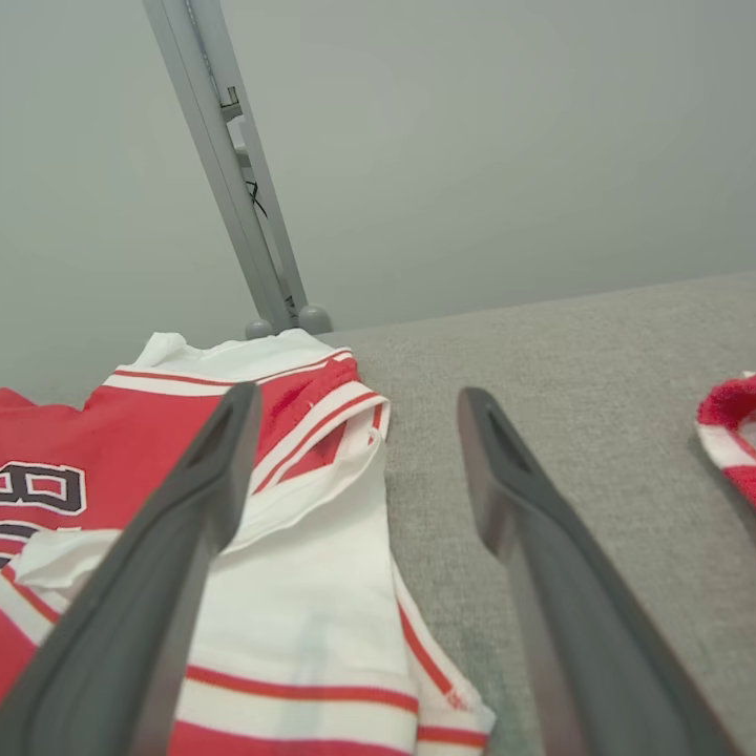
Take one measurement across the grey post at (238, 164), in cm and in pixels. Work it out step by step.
True size ≈ 6.7 cm
Endpoints: (207, 176), (263, 156)
Size in pixels = √((263 - 207)² + (176 - 156)²) = 59 px
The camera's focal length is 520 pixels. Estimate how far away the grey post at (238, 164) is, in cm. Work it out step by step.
Depth = focal length × true size / size in pixels = 520 × 6.7 / 59 = 59.1 cm
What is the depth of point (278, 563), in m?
0.18
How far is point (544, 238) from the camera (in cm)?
59.9
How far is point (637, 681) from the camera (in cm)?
5.6
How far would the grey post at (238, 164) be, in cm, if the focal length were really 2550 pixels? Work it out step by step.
Depth = focal length × true size / size in pixels = 2550 × 6.7 / 59 = 289.6 cm
